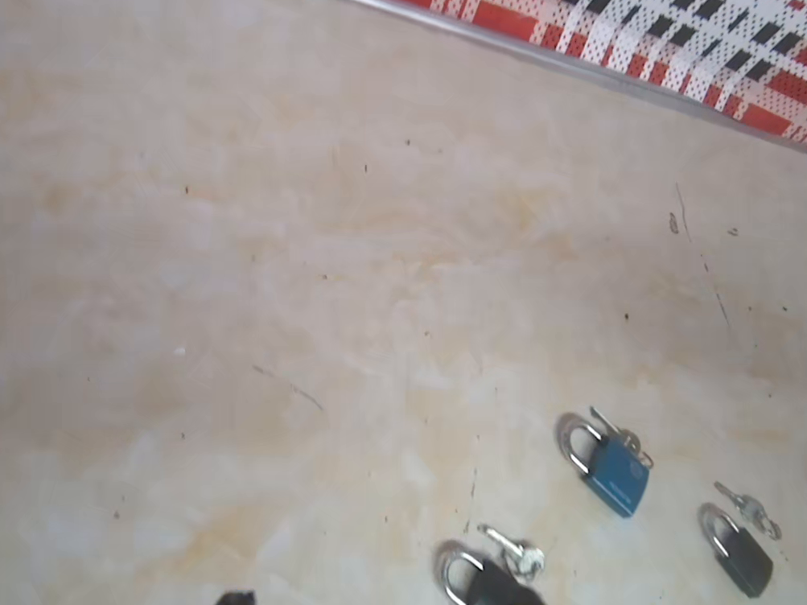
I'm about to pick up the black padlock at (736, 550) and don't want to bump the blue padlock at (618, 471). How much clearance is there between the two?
49 mm
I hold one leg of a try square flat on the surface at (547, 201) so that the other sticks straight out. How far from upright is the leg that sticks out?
0 degrees
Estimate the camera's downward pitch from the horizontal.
55 degrees
